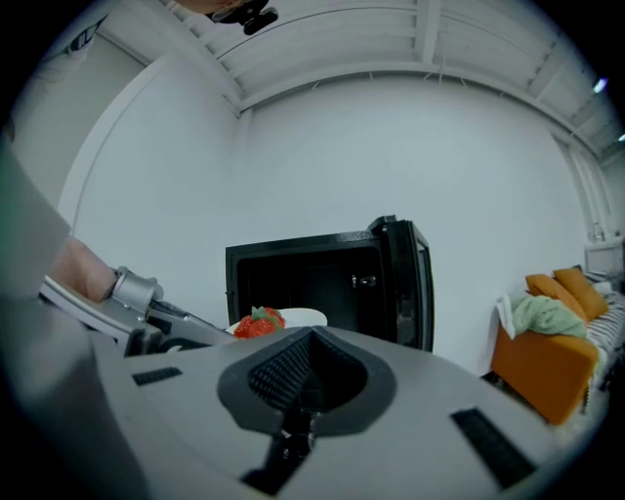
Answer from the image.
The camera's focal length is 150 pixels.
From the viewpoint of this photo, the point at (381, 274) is 26.9 centimeters away.
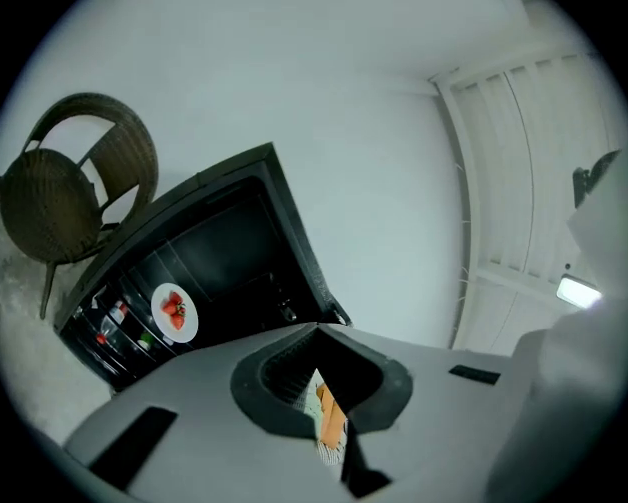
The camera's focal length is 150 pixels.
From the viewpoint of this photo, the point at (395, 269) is 101.6 centimeters away.
